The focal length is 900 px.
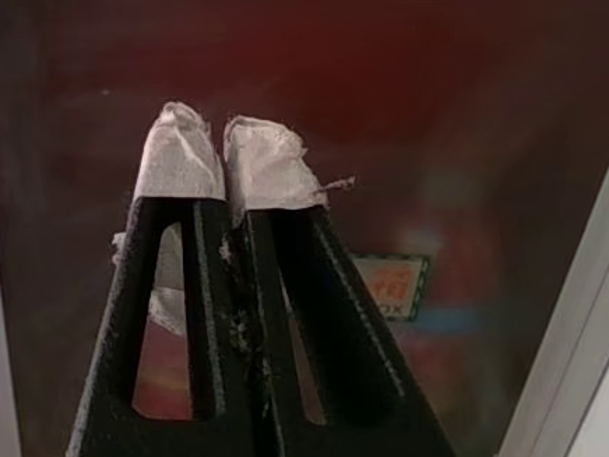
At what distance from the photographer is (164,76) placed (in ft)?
2.442

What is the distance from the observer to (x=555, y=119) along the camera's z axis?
0.804 metres

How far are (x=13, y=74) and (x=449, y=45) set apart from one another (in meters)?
0.362

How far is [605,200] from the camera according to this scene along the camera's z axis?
2.828ft

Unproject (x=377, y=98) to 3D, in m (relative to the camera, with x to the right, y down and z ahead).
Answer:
(0.057, -0.110, 0.777)

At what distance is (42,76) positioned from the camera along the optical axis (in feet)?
2.406

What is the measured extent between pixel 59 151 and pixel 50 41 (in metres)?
0.113

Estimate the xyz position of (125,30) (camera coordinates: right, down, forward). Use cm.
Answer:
(-14.9, -16.2, 71.4)

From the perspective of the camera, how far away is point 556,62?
767 mm

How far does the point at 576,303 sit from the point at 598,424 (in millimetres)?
165

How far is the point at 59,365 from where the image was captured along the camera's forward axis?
38.25 inches

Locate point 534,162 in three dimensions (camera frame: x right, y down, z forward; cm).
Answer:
(19.5, -5.9, 83.3)

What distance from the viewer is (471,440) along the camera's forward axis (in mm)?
1097

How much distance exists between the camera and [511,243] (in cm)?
89.4

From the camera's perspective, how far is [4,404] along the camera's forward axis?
39.48 inches
